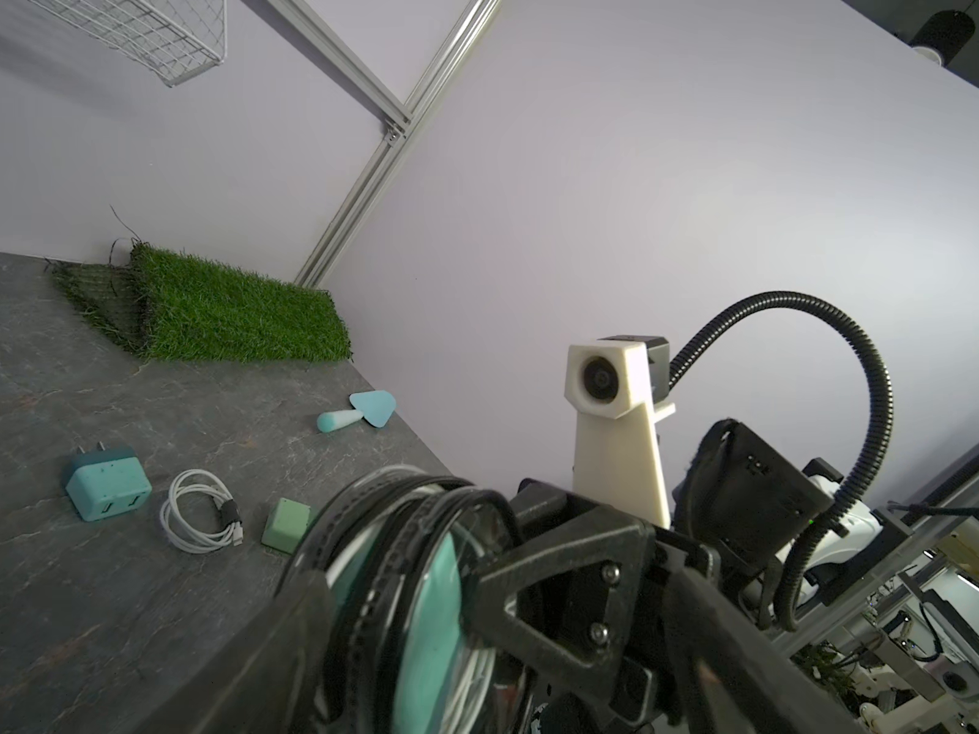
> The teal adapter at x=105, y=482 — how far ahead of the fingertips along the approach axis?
~18.5 cm
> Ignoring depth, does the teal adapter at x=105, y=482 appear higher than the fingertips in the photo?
yes
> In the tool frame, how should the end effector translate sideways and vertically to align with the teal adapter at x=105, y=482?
left 29.8 cm, then down 13.6 cm
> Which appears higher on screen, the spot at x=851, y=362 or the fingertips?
the spot at x=851, y=362
